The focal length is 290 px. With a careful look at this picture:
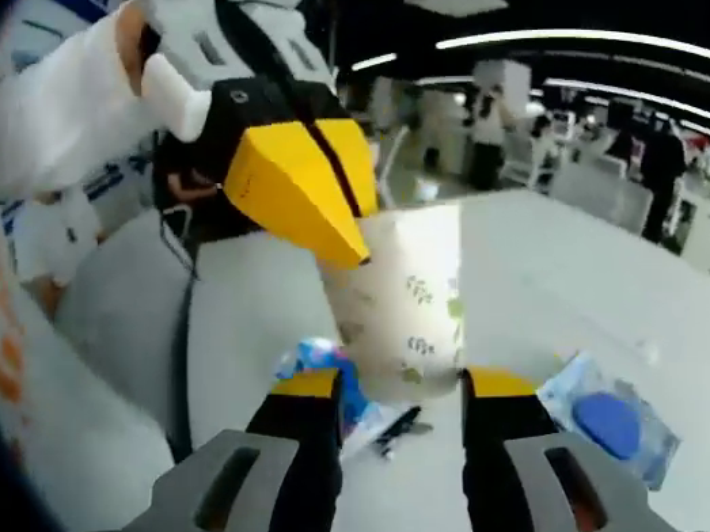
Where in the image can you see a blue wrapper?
(310, 364)

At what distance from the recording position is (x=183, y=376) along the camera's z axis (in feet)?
1.18

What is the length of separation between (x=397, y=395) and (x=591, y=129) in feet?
11.97

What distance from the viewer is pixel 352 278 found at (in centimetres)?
9.5

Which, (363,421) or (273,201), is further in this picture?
(363,421)

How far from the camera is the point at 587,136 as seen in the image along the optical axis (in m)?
2.21

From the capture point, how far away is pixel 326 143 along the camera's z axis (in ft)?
0.28

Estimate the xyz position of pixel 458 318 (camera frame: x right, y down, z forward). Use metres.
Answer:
(0.039, 0.021, 0.104)

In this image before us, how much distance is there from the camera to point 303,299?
0.47 m

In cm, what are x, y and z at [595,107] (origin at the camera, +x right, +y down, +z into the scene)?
(270.9, -178.9, 204.4)

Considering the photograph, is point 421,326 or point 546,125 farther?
point 546,125

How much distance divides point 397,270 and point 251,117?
0.208ft

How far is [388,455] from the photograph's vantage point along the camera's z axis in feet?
0.78

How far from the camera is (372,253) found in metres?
0.09

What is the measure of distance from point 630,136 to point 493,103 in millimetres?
1648

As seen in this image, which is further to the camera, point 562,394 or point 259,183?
point 562,394

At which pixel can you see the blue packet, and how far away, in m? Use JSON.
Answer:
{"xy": [608, 422], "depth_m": 0.188}

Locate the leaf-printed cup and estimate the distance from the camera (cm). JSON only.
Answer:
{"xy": [401, 316], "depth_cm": 9.6}

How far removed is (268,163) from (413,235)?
48 millimetres

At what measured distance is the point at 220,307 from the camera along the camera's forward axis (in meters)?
0.45
